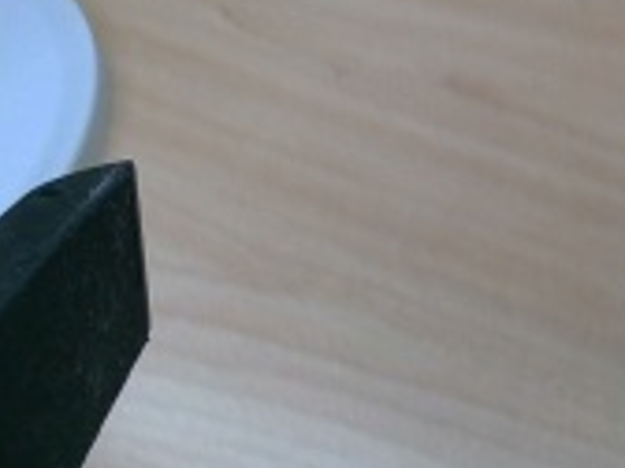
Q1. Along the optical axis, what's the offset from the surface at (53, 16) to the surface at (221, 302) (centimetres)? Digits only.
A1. -6.9

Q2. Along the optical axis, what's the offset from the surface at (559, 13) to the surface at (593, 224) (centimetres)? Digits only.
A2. -5.0

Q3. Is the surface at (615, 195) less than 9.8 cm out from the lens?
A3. No

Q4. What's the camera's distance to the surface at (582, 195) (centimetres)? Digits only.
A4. 22.0

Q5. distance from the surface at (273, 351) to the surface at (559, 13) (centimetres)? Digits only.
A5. 15.1

